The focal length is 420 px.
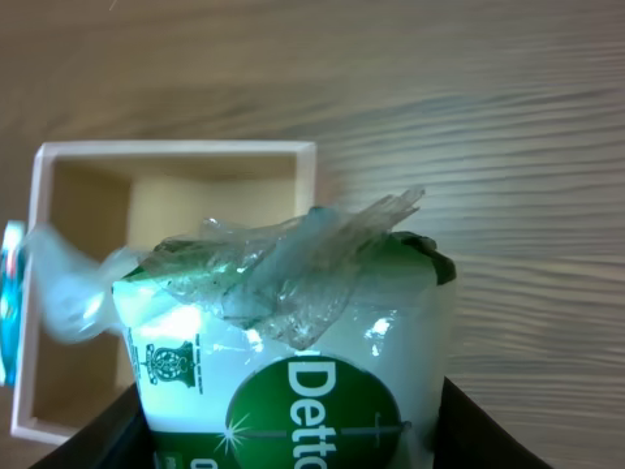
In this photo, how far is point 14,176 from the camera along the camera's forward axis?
39.8 centimetres

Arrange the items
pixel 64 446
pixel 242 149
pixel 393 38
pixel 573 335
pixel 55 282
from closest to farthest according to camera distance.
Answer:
pixel 64 446 < pixel 242 149 < pixel 55 282 < pixel 573 335 < pixel 393 38

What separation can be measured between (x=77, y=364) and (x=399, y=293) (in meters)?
0.328

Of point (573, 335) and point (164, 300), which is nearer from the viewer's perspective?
point (164, 300)

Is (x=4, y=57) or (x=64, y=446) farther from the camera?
(x=4, y=57)

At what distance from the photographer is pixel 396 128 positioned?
0.334 meters

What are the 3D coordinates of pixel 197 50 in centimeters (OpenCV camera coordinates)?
(-10.3, -16.5, 37.1)

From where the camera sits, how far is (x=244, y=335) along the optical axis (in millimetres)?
64

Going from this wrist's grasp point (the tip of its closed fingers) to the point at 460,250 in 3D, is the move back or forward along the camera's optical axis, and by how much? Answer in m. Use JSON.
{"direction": "forward", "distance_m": 0.225}

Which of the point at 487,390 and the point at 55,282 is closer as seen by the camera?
the point at 55,282

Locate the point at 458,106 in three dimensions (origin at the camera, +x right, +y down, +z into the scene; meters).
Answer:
(0.112, -0.098, 0.327)

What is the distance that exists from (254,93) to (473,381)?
0.936 ft

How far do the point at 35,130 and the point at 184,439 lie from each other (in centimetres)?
43.5

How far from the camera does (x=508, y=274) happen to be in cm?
31.2

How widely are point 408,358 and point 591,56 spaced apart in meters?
0.343

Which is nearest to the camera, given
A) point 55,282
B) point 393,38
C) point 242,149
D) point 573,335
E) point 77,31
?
point 242,149

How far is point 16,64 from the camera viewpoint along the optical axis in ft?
1.336

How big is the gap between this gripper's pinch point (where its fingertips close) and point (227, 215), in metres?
0.272

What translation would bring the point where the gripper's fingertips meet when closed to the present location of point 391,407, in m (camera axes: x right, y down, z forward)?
(0.017, -0.008, -0.028)

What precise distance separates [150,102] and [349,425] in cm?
37.7

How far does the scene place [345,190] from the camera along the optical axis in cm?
33.8

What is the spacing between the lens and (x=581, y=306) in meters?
0.302

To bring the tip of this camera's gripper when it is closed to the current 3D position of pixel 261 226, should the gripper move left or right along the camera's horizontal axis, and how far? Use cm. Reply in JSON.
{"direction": "left", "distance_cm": 3.8}

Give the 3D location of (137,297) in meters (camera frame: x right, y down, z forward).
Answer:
(-0.027, 0.010, 0.065)

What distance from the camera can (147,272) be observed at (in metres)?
0.066

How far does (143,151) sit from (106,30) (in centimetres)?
21.0

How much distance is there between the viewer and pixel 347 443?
0.067 meters
